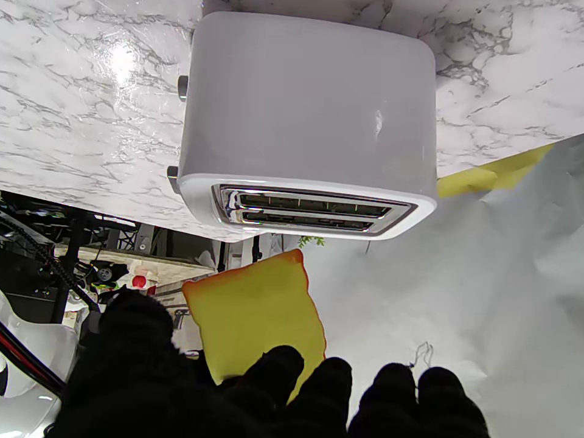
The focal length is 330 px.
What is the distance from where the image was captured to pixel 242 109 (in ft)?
0.84

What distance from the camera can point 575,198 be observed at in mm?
690

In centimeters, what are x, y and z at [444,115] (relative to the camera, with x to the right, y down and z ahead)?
(19.2, -13.0, 42.0)

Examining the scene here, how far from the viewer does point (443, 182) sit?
2.640 feet

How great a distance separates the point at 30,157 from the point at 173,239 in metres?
1.38

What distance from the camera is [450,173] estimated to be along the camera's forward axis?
22.01 inches

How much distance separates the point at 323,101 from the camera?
0.26 meters

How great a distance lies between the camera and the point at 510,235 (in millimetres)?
757

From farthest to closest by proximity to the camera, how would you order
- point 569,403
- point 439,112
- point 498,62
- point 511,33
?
point 569,403 → point 439,112 → point 498,62 → point 511,33

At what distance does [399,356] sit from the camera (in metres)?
0.80

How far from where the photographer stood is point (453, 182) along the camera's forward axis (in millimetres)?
799

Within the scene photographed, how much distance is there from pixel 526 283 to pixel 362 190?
0.67 m

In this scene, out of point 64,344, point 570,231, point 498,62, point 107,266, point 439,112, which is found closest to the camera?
point 64,344

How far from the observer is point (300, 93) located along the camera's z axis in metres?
0.26

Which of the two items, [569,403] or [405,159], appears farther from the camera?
[569,403]

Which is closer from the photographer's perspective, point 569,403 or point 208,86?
point 208,86

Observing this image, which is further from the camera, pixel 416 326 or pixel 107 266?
pixel 107 266

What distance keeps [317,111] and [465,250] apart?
675 mm

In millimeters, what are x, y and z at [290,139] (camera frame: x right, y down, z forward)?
(-1, -60, 253)

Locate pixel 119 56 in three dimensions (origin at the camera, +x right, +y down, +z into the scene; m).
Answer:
(-0.185, -0.173, 0.364)

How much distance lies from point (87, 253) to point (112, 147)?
985 mm

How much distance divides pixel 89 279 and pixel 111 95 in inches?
54.49

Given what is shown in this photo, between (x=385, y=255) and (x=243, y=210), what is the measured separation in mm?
664
